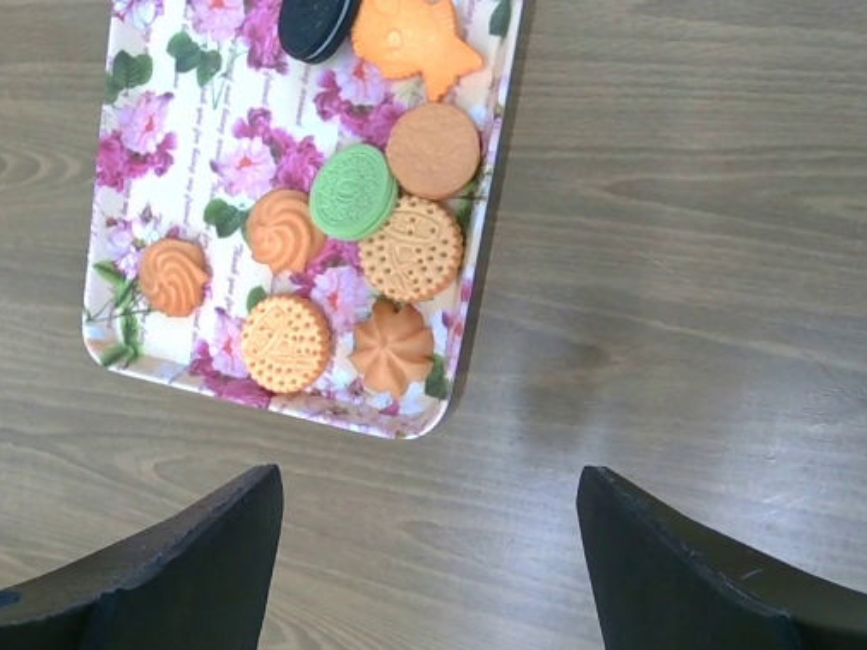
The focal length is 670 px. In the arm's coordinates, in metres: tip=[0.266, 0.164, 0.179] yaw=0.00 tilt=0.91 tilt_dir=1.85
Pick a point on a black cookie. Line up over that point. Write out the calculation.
Black cookie: at (314, 26)
Where the gripper would land: (547, 444)
Error right in the image ~ -0.096 m
Error up in the image ~ 0.185 m
Image right, in the arm's axes = (cos(yaw), sin(yaw)) = (cos(0.00), sin(0.00)) = (1.000, 0.000)
Image up, in the arm's axes = (-sin(yaw), cos(yaw)) = (0.000, 1.000)
Move = error right * image right + error up * image up = -0.096 * (1.000, 0.000) + 0.185 * (0.000, 1.000) = (-0.096, 0.185) m
New position = tip + move = (0.266, 0.164) + (-0.096, 0.185) = (0.170, 0.349) m
Distance to move = sqrt((-0.096)**2 + 0.185**2) = 0.208 m
Lined up already (within 0.02 m)? 0.208 >= 0.02, so no
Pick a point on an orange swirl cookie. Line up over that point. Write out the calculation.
Orange swirl cookie: at (285, 239)
Where the gripper would land: (547, 444)
Error right in the image ~ -0.120 m
Error up in the image ~ 0.096 m
Image right, in the arm's axes = (cos(yaw), sin(yaw)) = (cos(0.00), sin(0.00)) = (1.000, 0.000)
Image up, in the arm's axes = (-sin(yaw), cos(yaw)) = (0.000, 1.000)
Move = error right * image right + error up * image up = -0.120 * (1.000, 0.000) + 0.096 * (0.000, 1.000) = (-0.120, 0.096) m
New position = tip + move = (0.266, 0.164) + (-0.120, 0.096) = (0.146, 0.260) m
Distance to move = sqrt((-0.120)**2 + 0.096**2) = 0.154 m
Lined up already (within 0.02 m)? 0.154 >= 0.02, so no
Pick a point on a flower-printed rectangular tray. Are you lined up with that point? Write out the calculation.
Flower-printed rectangular tray: at (216, 120)
Where the gripper would land: (547, 444)
Error right in the image ~ -0.164 m
Error up in the image ~ 0.162 m
Image right, in the arm's axes = (cos(yaw), sin(yaw)) = (cos(0.00), sin(0.00)) = (1.000, 0.000)
Image up, in the arm's axes = (-sin(yaw), cos(yaw)) = (0.000, 1.000)
Move = error right * image right + error up * image up = -0.164 * (1.000, 0.000) + 0.162 * (0.000, 1.000) = (-0.164, 0.162) m
New position = tip + move = (0.266, 0.164) + (-0.164, 0.162) = (0.102, 0.326) m
Distance to move = sqrt((-0.164)**2 + 0.162**2) = 0.231 m
Lined up (within 0.02 m)? 0.231 >= 0.02, so no
